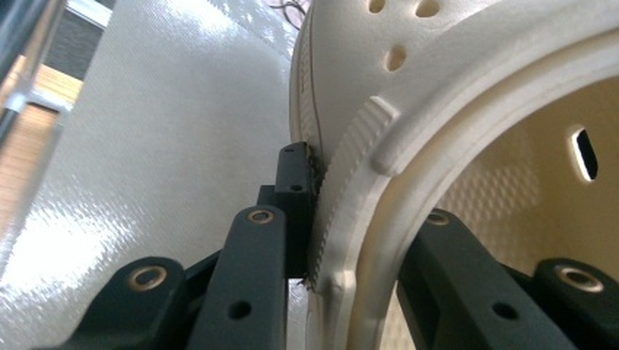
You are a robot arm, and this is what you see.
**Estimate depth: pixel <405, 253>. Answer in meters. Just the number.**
0.072

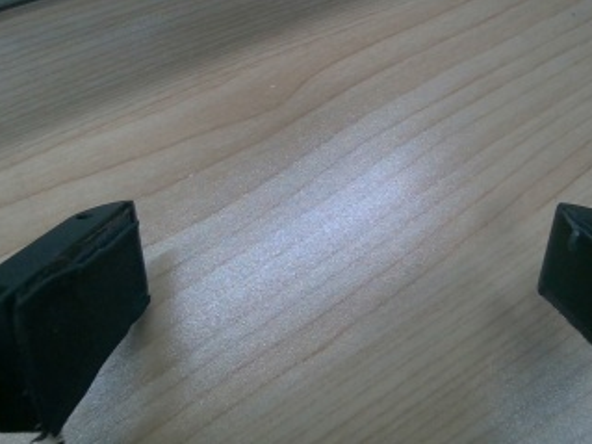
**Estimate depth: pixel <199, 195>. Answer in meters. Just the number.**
0.113

